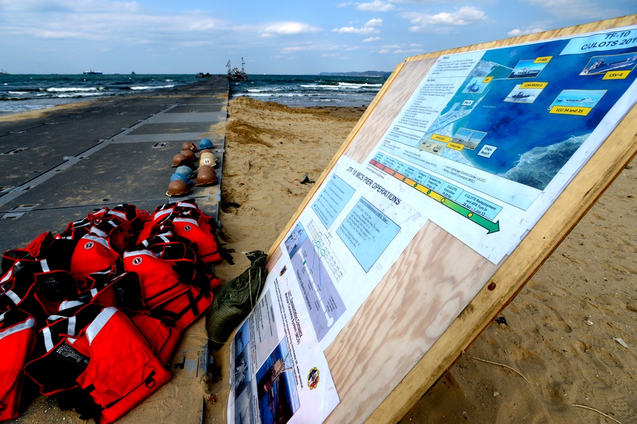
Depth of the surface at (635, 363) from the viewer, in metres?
1.442 metres.
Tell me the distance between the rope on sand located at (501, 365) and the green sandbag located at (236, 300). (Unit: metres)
1.153 metres.
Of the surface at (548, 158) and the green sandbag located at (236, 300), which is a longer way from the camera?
The green sandbag located at (236, 300).
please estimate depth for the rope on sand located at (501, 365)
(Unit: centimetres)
143.7 centimetres.
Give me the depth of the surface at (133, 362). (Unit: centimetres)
126.6 centimetres.
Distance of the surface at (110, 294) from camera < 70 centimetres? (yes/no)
No.
